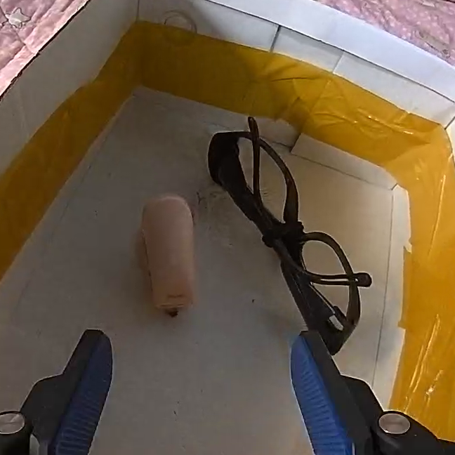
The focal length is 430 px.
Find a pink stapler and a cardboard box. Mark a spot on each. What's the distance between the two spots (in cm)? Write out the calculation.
Pink stapler: pixel (167, 255), depth ≈ 22.3 cm
Cardboard box: pixel (383, 62), depth ≈ 22.5 cm
Difference across the image ≈ 16.8 cm
Depth difference = 22.5 − 22.3 = 0.2 cm
Total distance = √(difference across the image² + depth difference²) = √(16.8² + 0.2²) = 16.8 cm
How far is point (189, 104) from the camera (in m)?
0.30
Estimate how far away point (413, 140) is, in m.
0.26
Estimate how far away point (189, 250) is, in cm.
22.6
